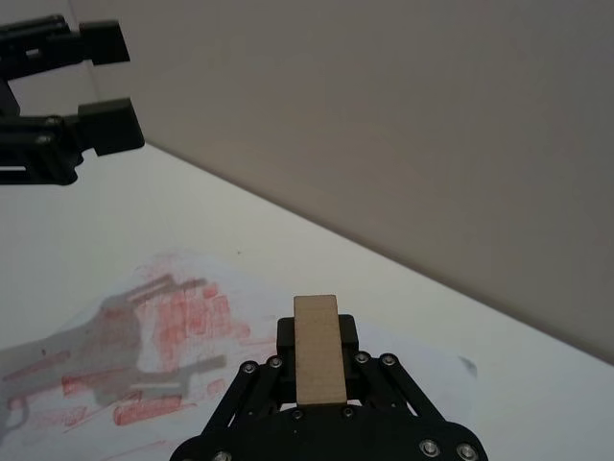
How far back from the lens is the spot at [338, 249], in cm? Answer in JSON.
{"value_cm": 36.9}
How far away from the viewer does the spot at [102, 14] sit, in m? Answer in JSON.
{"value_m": 0.491}
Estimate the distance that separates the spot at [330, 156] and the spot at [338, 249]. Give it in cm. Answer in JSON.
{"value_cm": 9.1}
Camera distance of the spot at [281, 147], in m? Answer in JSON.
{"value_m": 0.407}
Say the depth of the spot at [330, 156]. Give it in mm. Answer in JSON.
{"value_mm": 369}
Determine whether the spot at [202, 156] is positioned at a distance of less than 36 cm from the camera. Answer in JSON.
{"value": false}
